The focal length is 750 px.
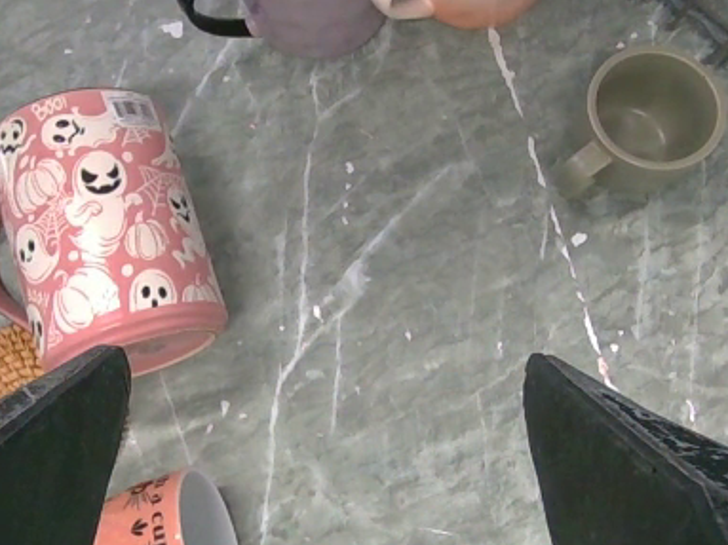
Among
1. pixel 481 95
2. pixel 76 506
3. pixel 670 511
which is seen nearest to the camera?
pixel 670 511

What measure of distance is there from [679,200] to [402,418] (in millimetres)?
192

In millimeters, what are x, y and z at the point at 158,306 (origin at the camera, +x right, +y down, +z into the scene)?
(-85, 14, 306)

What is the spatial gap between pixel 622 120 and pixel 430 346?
0.16m

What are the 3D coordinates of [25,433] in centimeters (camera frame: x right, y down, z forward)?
(-4.7, 2.3, 10.2)

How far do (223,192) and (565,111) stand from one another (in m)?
0.20

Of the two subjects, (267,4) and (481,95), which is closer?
(267,4)

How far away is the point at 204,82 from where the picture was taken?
0.42 m

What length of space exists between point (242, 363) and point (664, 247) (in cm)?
23.1

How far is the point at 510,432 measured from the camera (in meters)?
0.38

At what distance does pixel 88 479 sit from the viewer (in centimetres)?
12.8

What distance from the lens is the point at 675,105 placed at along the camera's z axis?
392 millimetres

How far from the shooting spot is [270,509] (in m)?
0.36

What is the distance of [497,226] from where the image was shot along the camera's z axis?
40.3cm

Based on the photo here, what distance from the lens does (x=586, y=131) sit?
373mm

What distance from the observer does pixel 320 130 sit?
416 millimetres

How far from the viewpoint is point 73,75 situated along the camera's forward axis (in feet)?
1.39

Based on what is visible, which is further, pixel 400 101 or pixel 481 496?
pixel 400 101

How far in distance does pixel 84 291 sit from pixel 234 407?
4.24 inches

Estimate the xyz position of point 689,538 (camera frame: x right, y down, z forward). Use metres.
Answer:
(0.037, 0.030, 0.086)

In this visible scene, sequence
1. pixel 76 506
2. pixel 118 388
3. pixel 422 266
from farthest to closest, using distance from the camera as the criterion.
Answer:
pixel 422 266, pixel 118 388, pixel 76 506

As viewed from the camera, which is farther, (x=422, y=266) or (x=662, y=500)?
(x=422, y=266)

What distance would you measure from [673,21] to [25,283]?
377mm
